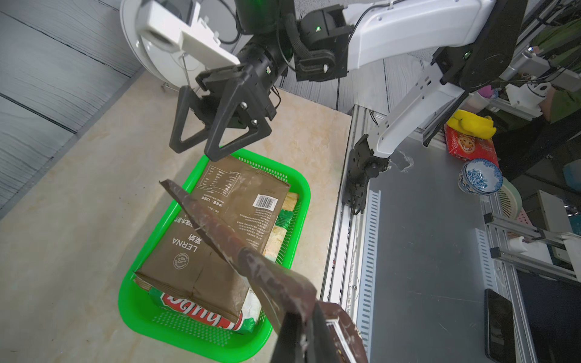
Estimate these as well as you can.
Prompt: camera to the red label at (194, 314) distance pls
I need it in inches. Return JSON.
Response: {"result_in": 13.6}

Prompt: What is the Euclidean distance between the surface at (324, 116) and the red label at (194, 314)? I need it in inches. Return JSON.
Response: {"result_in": 25.6}

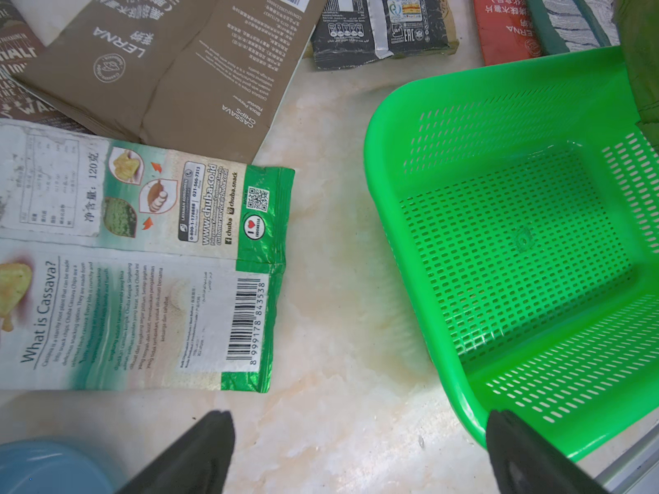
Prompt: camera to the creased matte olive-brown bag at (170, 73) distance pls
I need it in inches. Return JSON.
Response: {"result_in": 9.9}

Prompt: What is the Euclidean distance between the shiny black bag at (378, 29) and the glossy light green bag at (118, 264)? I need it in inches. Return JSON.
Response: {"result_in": 12.4}

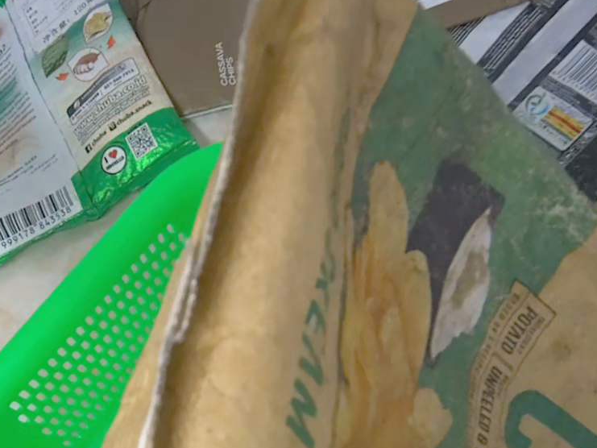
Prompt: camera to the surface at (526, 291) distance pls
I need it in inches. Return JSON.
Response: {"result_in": 7.6}

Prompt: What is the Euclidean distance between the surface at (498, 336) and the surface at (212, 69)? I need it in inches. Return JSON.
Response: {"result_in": 11.7}

